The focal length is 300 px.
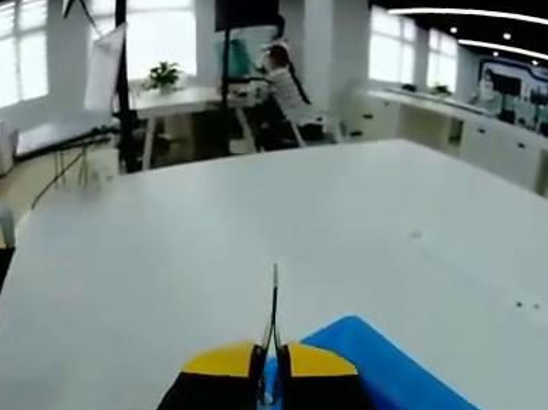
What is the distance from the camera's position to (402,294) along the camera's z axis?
1.040ft

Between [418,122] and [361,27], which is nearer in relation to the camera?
[418,122]

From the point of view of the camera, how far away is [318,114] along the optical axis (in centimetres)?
211.1

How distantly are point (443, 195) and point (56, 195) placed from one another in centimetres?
84.0

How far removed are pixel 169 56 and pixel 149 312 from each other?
4275 millimetres

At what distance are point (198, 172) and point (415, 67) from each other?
6.06m

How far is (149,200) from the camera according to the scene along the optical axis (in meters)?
0.52

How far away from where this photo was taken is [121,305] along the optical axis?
0.929 ft

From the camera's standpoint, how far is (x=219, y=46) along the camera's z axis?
1.71 m

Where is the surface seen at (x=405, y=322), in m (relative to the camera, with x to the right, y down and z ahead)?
(0.137, 0.124, 0.276)

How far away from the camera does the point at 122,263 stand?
34.9 centimetres

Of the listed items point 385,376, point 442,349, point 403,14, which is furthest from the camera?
point 403,14

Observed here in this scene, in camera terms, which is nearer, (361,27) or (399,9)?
(361,27)

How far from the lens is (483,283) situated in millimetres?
322

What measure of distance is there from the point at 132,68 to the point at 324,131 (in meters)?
2.98

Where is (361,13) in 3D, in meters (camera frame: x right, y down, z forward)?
(1.256, -2.707, 3.504)

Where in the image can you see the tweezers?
(273, 327)

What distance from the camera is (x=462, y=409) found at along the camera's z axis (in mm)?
139
